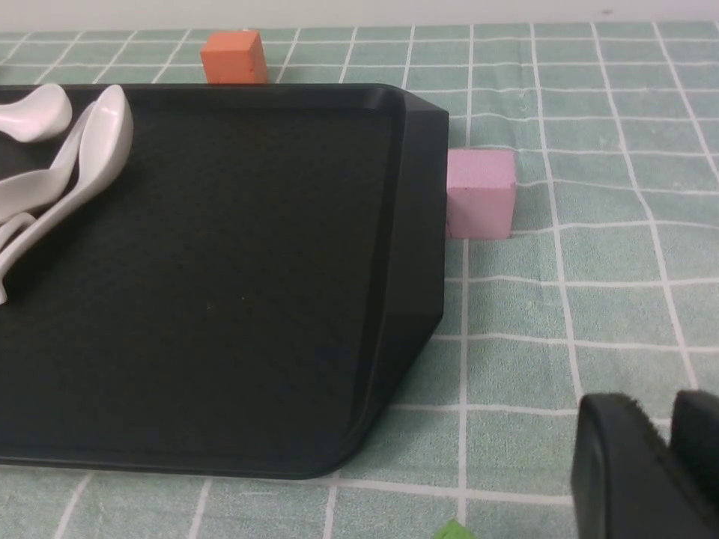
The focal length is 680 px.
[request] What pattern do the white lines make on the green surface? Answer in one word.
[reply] Grid
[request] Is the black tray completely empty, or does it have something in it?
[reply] It has something in it
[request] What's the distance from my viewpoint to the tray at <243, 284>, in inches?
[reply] about 13.6 in
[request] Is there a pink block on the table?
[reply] Yes, there is a pink block beside the black tray.
